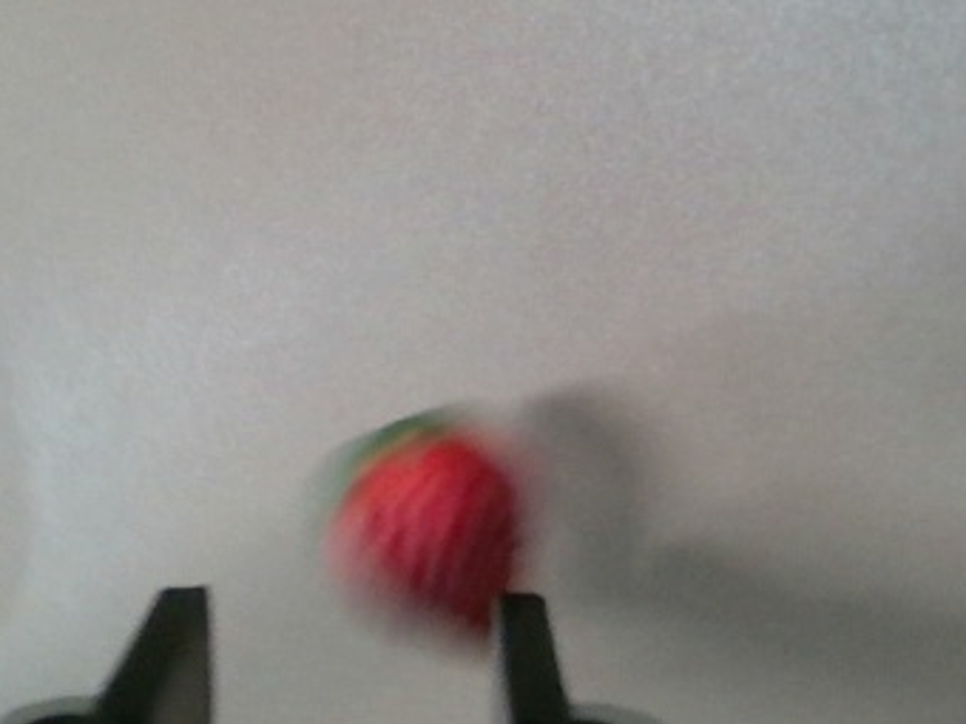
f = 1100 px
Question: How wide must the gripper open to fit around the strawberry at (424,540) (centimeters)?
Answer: 3.0 cm

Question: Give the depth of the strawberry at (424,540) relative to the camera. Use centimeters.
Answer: 17.4 cm

